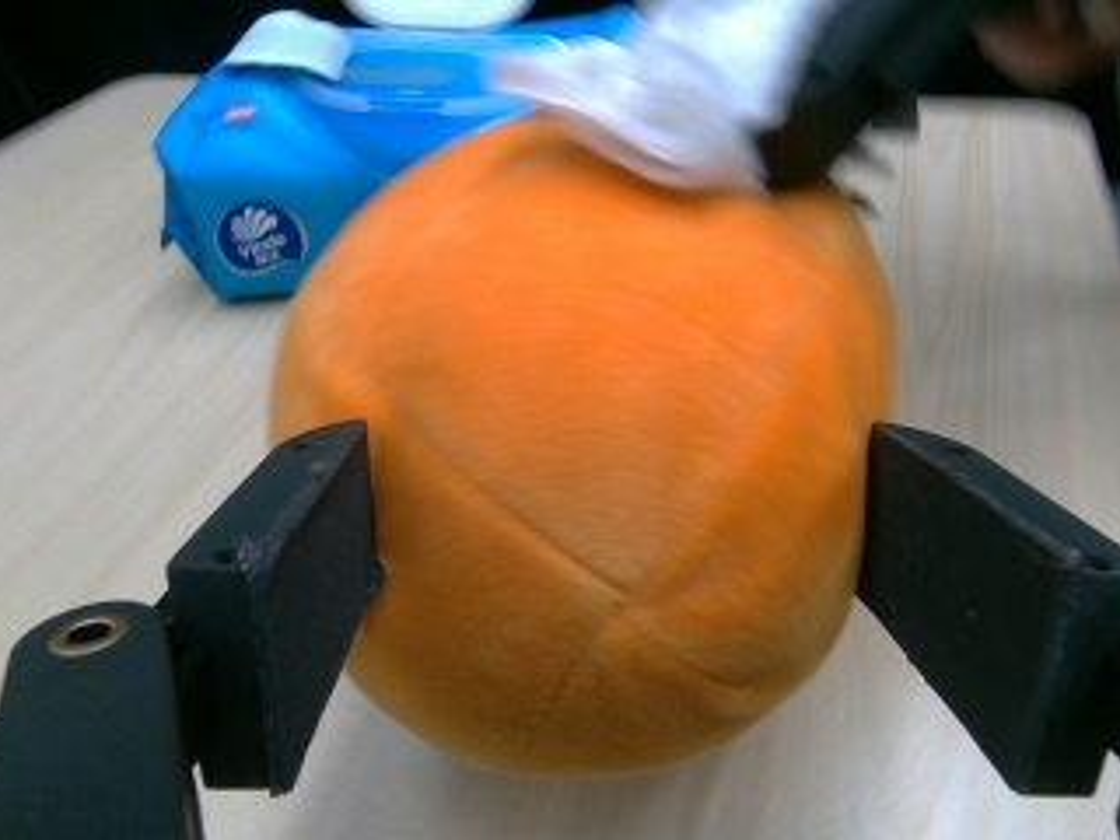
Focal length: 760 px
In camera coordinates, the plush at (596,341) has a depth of 3.3 in.
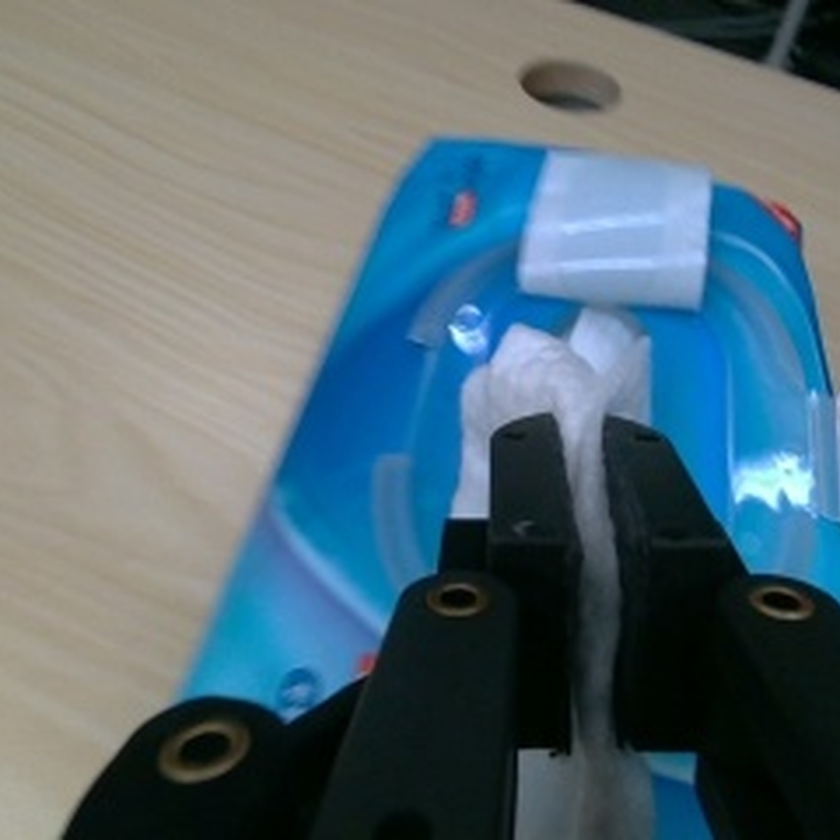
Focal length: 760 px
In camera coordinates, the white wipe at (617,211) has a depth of 6.6 in.
